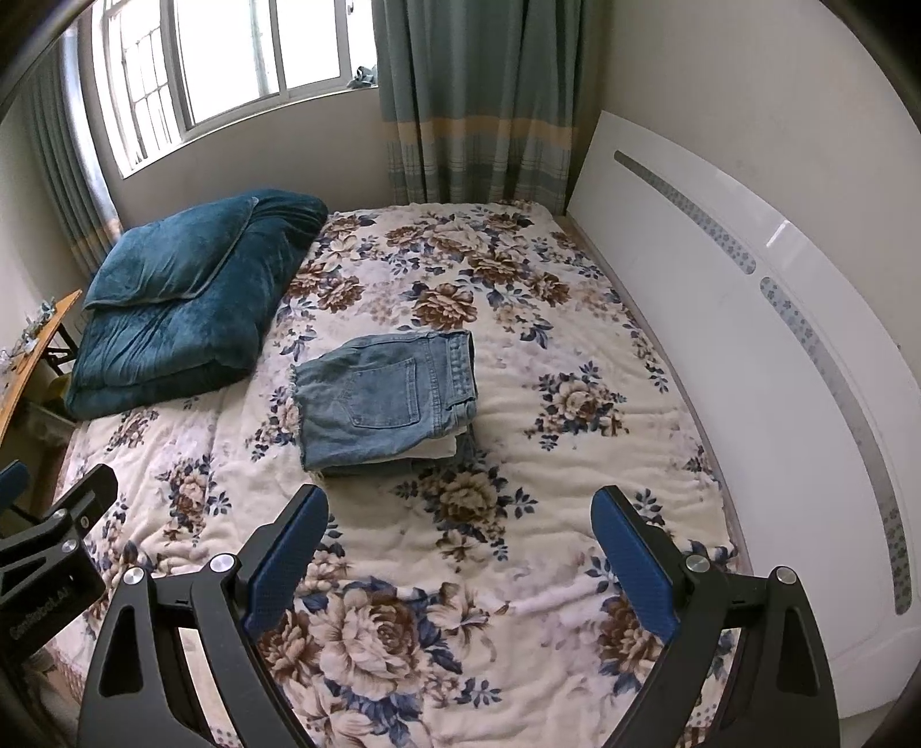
how wide would u say the back pocket at (379, 398) is
Measure in metres. 0.130
How far does the pillow at (171, 258) lie from the point of view of this shot (metres)? 0.733
